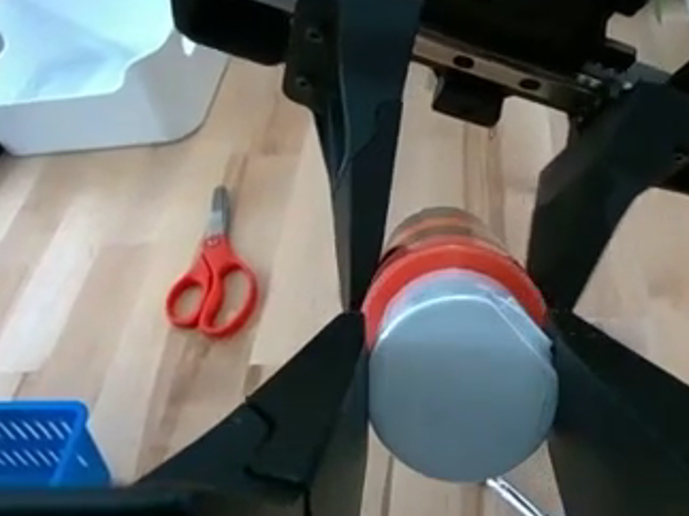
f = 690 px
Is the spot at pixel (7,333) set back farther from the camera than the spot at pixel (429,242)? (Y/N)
Y
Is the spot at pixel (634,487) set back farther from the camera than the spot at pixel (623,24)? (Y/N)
N
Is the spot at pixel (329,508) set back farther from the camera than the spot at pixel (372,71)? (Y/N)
N
